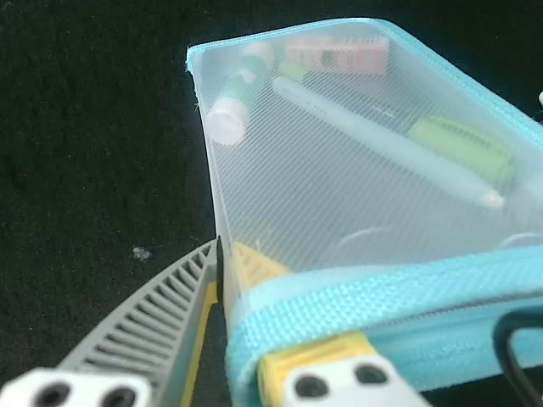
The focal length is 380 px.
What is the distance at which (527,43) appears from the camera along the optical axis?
310mm

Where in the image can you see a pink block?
(339, 52)

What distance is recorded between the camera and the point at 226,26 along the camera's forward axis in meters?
0.332

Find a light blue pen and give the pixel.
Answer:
[382,140]

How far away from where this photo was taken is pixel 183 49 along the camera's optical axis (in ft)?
1.073

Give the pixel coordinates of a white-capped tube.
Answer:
(227, 119)

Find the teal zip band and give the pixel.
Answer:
[382,289]

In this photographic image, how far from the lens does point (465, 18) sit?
0.316 meters

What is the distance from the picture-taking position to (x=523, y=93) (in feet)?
1.002

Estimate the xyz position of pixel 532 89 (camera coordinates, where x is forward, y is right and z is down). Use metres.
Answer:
(0.305, 0.208, -0.092)

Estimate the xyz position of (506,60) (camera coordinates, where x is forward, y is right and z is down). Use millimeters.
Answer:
(309, 190, -116)

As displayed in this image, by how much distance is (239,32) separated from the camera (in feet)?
1.074

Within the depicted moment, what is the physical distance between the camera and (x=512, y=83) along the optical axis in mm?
307

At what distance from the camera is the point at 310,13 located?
33.0cm
